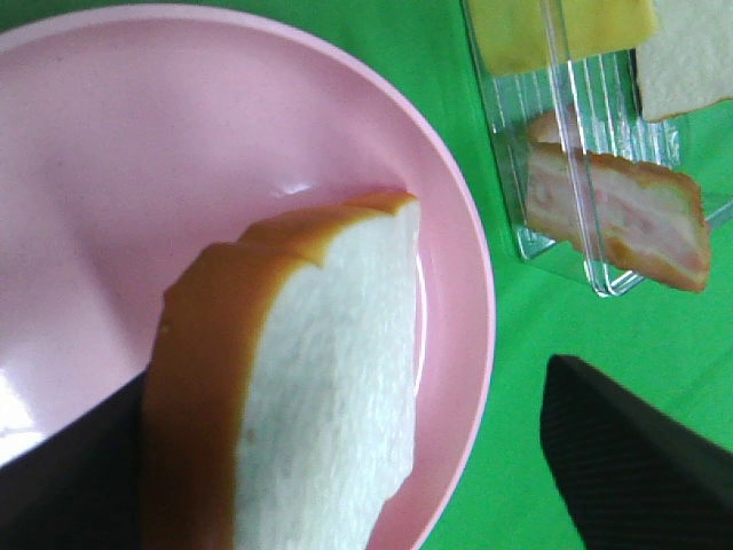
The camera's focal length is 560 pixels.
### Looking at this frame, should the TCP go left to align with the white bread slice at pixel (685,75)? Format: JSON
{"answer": false}

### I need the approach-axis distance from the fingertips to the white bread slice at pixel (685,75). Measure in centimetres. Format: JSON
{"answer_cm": 17.8}

